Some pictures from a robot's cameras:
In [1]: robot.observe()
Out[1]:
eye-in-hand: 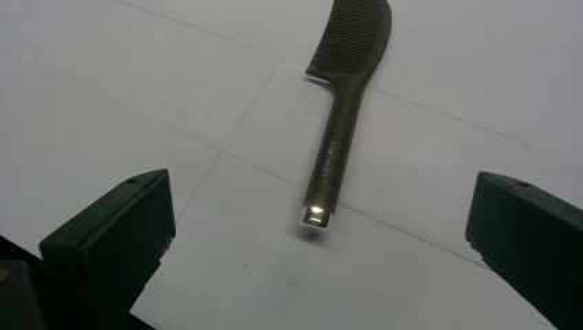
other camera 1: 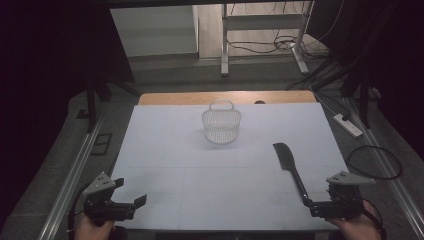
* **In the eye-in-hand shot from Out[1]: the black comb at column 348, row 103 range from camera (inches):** 8.0
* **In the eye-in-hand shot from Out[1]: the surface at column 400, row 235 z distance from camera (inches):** 7.1
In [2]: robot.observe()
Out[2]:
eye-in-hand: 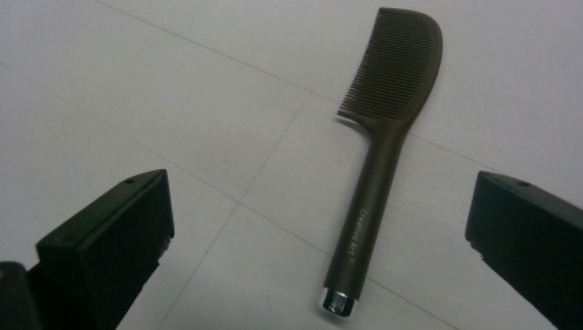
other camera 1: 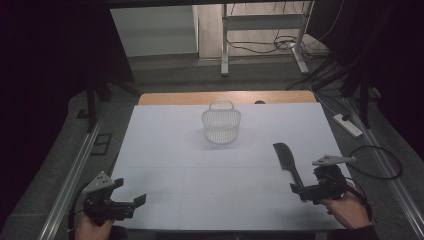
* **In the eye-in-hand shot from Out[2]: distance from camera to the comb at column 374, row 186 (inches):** 6.6
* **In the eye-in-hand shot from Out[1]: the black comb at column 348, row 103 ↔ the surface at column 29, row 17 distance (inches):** 11.5
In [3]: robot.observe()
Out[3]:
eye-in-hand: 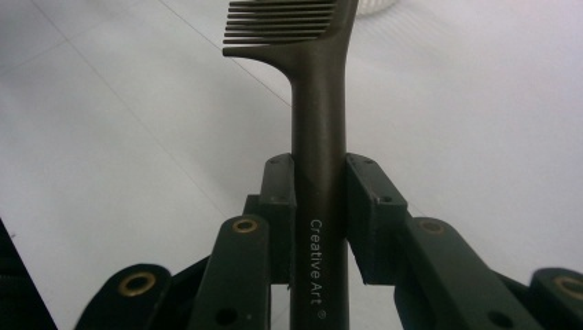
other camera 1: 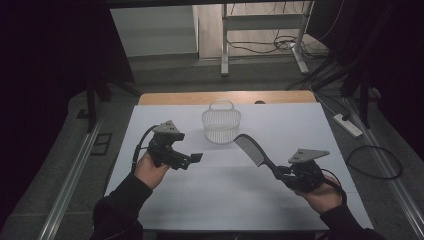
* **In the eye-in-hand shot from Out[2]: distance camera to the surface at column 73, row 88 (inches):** 9.3
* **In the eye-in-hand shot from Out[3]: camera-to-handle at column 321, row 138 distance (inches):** 3.4
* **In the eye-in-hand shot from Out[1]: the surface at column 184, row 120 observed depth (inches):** 8.6
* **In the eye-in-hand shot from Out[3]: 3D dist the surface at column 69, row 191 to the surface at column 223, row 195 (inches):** 4.3
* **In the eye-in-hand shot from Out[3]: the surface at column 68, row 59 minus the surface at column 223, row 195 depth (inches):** 2.5
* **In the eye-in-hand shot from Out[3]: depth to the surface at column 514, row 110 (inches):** 8.9
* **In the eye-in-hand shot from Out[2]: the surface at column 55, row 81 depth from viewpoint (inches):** 9.4
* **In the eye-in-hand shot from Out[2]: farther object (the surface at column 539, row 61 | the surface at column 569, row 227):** surface at column 539, row 61
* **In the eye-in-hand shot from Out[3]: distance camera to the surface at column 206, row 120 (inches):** 9.1
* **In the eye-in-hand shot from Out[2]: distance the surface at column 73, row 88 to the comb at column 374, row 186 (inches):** 9.5
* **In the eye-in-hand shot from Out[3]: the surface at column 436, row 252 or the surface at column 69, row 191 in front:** surface at column 436, row 252
